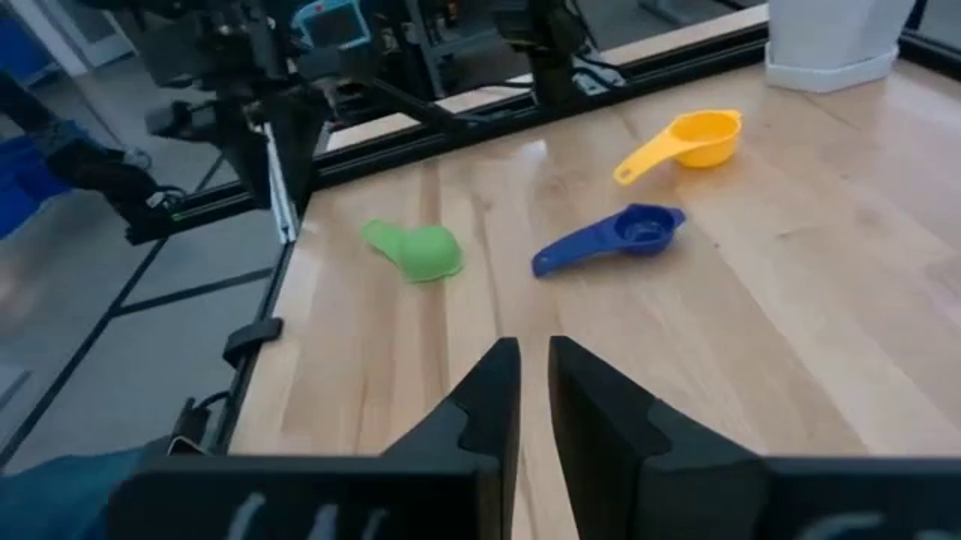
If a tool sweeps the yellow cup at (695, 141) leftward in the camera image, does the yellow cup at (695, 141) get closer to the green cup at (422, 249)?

Yes

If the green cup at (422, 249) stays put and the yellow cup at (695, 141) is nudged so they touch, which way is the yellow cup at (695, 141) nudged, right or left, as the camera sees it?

Left

